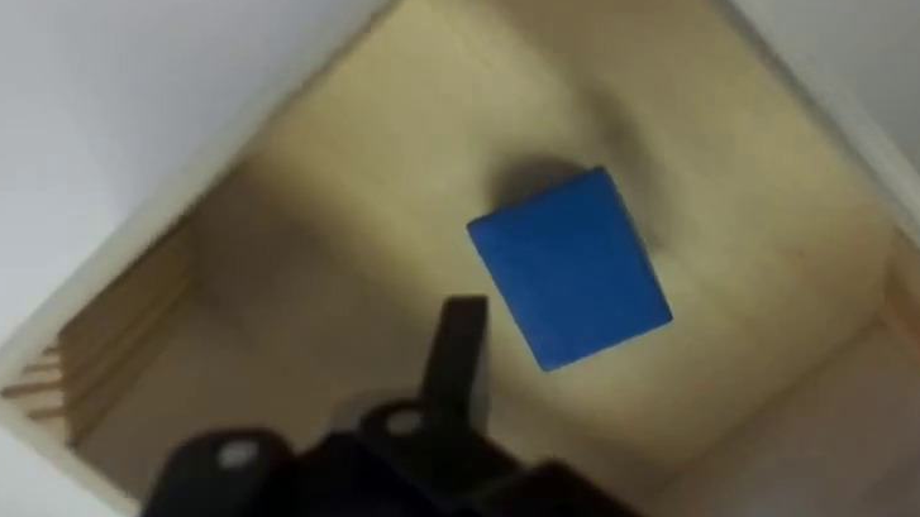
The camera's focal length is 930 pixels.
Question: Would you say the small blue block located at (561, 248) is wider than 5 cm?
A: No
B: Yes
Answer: A: No

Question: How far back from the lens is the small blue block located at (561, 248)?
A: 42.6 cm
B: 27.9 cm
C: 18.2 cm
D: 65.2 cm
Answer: C: 18.2 cm

